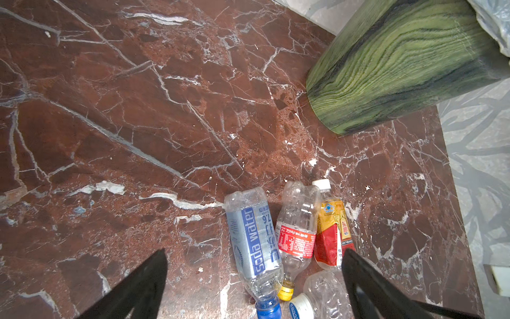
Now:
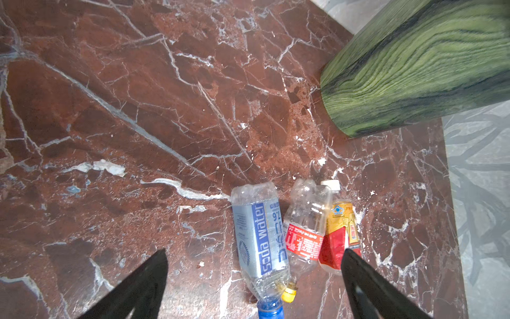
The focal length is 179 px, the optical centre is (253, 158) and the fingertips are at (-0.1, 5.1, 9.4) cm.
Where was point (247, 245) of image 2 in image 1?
[240, 248]
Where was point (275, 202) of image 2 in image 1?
[265, 205]
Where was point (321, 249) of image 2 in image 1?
[315, 247]
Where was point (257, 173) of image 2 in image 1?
[249, 180]
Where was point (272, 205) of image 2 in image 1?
[261, 209]
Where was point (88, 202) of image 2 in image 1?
[93, 221]
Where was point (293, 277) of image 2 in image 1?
[288, 276]
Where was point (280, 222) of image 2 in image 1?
[271, 224]
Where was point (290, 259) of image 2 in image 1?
[284, 258]
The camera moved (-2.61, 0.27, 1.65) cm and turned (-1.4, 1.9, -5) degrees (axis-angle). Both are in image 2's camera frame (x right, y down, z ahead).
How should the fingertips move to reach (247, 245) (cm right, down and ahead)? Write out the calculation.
Match in image 1: (240, 248)
Lens distortion: small
Without the rotation = (240, 248) rotated by (1.4, -1.9, 5) degrees = (227, 241)
Disparity in x = 227 - 247 = -20 px
Pixels from centre = 227 - 253 = -26 px
Depth = (focal length * move right - pixels from centre * move ahead) / disparity = (179 * (-2.61) - (-26) * 1.65) / (-20) = (-467.19 - (-42.9)) / (-20) = -424.29 / (-20) = 21.2 cm
Right of the camera: about -0.8 cm
Down from the camera: about 9.6 cm
From the fingertips = (right, down, depth) - fingertips = (-0.8, 9.6, 21.2) - (-0.1, 5.1, 9.4) = (-0.7, 4.5, 11.8) cm
Would the fingertips close on that exact spot? no
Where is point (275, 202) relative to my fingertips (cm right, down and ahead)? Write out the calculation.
Match in image 1: (265, 205)
Lens distortion: small
Without the rotation = (265, 205) rotated by (1.4, -1.9, 5) degrees = (255, 201)
Disparity in x = 255 - 275 = -20 px
Pixels from centre = 255 - 253 = 2 px
Depth = (focal length * move right - pixels from centre * move ahead) / disparity = (179 * (-2.61) - 2 * 1.65) / (-20) = (-467.19 - 3.3) / (-20) = -470.49 / (-20) = 23.5 cm
Right of the camera: about 2.9 cm
Down from the camera: about 5.3 cm
From the fingertips = (right, down, depth) - fingertips = (2.9, 5.3, 23.5) - (-0.1, 5.1, 9.4) = (3.0, 0.2, 14.1) cm
Would the fingertips close on that exact spot? no
